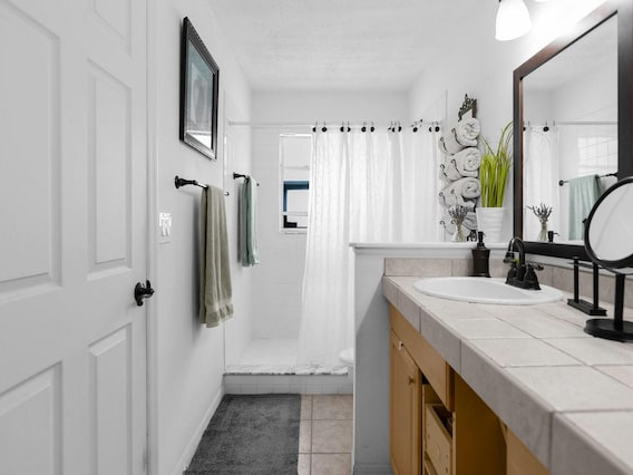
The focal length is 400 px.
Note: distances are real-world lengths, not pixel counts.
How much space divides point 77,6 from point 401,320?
4.62 ft

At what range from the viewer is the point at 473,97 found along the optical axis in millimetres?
2359

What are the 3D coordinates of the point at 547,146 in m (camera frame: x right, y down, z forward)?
(0.91, -0.36, 1.56)

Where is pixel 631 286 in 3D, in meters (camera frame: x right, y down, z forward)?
(0.91, 0.14, 1.13)

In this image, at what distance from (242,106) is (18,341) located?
288cm

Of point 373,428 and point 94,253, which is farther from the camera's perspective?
point 373,428

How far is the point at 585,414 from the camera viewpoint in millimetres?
504

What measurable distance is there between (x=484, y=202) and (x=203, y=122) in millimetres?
1540

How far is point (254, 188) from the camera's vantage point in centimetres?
321

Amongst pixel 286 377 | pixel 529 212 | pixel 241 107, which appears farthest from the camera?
pixel 241 107

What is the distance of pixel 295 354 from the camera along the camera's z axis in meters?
3.34

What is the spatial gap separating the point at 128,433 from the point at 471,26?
2698 mm

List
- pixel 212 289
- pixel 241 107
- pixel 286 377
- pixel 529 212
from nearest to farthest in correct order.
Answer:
pixel 529 212, pixel 212 289, pixel 286 377, pixel 241 107

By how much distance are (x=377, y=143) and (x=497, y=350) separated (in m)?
2.29

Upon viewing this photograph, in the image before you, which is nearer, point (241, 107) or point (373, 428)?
point (373, 428)

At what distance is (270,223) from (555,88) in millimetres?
2748

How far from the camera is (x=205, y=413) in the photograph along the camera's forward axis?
232cm

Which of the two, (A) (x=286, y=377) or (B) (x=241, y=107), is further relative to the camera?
(B) (x=241, y=107)

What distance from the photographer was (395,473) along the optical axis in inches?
67.3

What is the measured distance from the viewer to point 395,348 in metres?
1.70

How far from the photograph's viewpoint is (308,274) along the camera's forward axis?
290 cm

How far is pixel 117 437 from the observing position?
4.09 ft

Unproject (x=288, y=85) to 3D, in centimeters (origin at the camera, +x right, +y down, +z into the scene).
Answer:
(-26, -139, 367)
